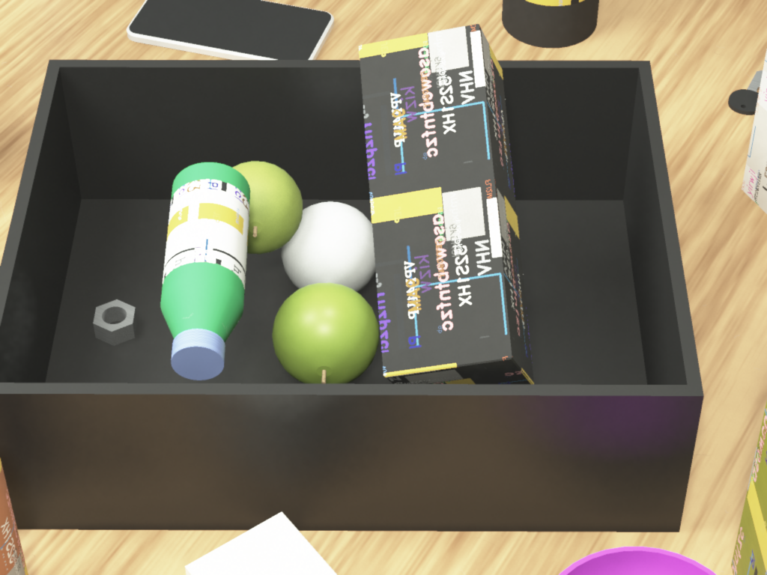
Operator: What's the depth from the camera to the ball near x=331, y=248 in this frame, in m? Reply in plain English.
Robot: Close to 1.139 metres.
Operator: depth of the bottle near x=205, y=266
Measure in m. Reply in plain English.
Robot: Estimated at 1.024 metres.
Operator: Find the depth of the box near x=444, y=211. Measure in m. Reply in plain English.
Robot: 1.007 metres.
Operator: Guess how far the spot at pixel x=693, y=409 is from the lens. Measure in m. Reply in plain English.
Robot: The depth is 0.972 metres.
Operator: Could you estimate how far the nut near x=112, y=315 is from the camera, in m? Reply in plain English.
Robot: Roughly 1.168 metres.
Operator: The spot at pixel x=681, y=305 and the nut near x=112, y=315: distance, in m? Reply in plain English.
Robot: Around 0.381 metres, point to point.
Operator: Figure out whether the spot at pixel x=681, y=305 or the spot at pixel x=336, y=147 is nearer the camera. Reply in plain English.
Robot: The spot at pixel x=681, y=305 is in front.
